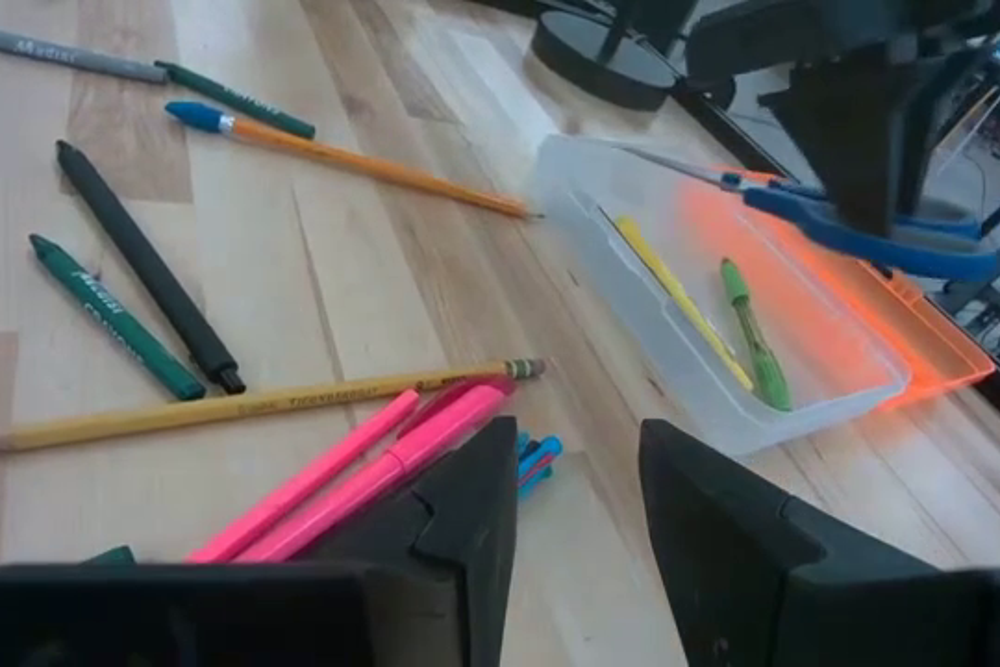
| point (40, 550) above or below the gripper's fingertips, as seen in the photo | Below. |
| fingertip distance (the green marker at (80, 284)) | 7 in. |
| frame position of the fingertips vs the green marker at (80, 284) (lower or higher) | Lower. |
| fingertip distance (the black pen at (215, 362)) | 6 in. |
